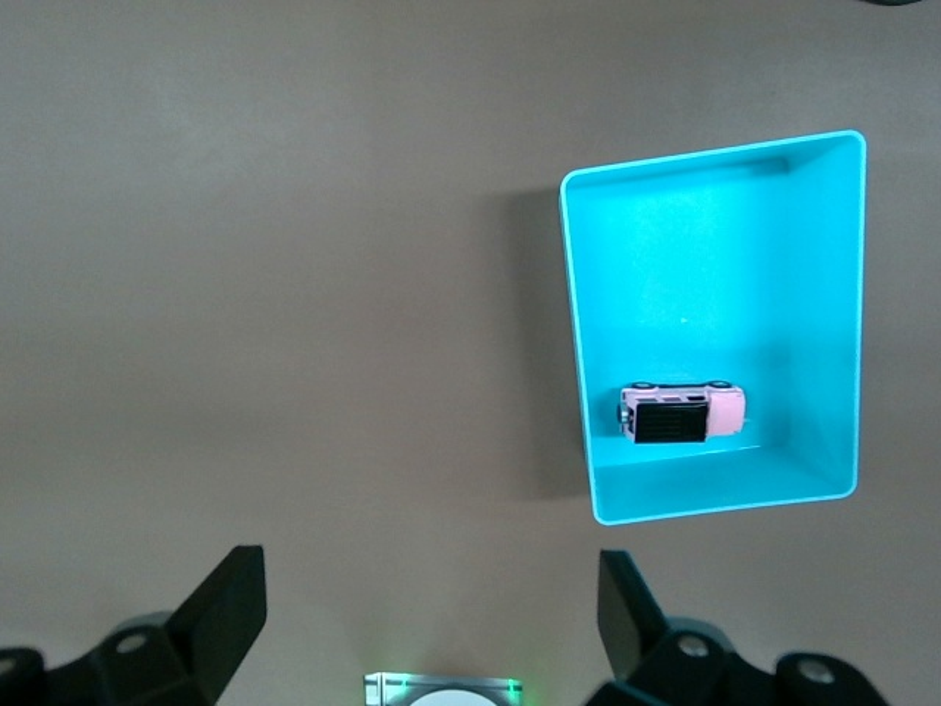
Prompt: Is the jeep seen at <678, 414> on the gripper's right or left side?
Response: To center on the jeep seen at <678, 414>, the arm must translate right.

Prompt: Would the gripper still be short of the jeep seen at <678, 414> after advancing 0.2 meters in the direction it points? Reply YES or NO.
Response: YES

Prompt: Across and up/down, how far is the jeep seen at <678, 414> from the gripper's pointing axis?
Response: The in-plane displacement from the gripper axis to the jeep seen at <678, 414> amounts to 0.212 meters right and 0.042 meters down.

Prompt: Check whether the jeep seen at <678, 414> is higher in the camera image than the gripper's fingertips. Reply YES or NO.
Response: YES.

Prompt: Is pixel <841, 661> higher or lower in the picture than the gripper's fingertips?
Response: Pixel <841, 661> is lower in the picture.

